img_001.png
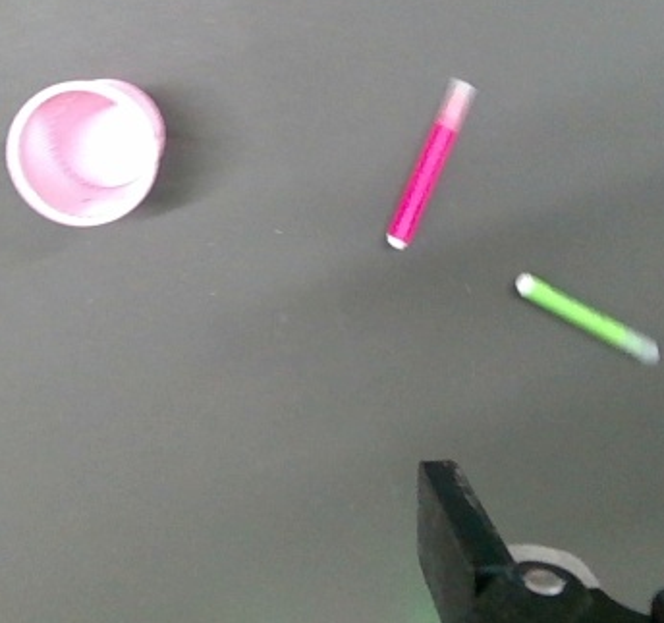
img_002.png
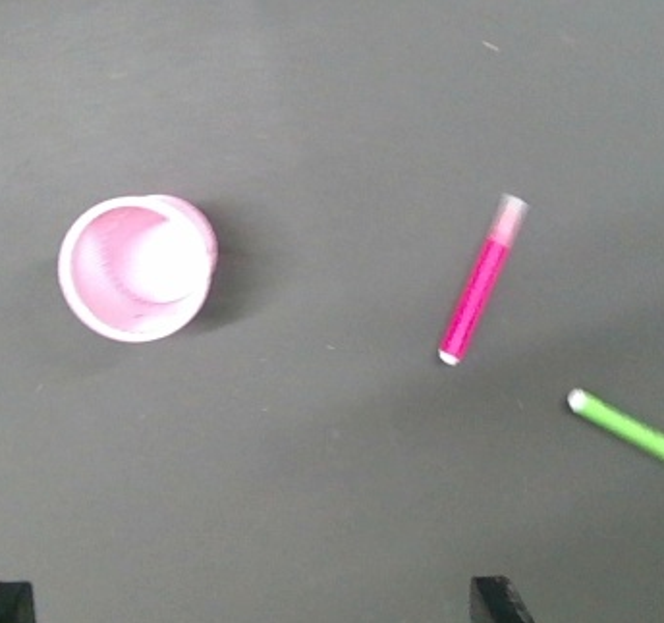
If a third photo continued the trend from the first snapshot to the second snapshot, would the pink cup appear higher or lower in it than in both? Lower
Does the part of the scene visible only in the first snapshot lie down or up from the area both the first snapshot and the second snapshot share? Down
